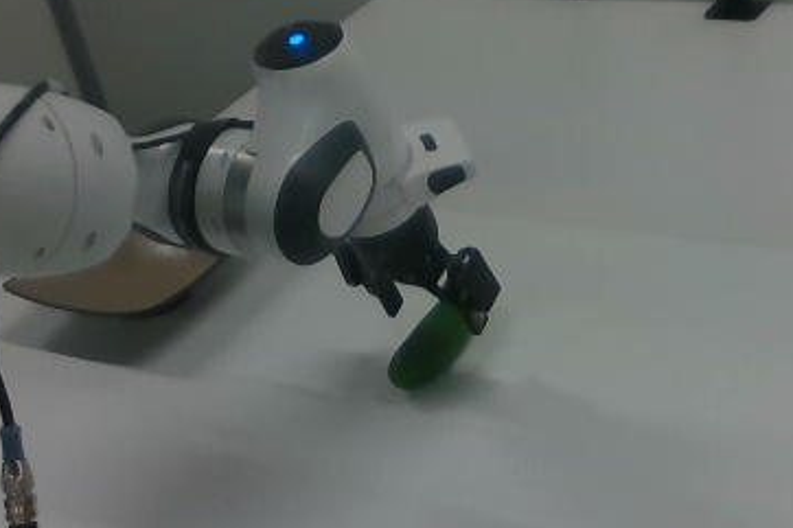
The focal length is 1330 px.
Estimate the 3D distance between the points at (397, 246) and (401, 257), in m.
0.014
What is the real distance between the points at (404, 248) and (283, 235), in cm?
17.9
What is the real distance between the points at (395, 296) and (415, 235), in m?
0.153
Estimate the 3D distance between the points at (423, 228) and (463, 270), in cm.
4.9
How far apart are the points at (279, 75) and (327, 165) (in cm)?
7.3
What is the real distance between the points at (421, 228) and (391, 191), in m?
0.067
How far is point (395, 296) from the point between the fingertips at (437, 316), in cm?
4.5
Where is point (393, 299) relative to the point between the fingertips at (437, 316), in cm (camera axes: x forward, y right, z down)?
1.0, -4.1, -1.6
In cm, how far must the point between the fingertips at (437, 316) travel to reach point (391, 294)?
4.8
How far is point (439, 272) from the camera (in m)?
1.140
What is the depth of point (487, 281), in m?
1.154
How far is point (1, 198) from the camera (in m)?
0.696
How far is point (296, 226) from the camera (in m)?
0.942
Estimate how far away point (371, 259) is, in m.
1.113
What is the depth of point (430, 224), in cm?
111.8
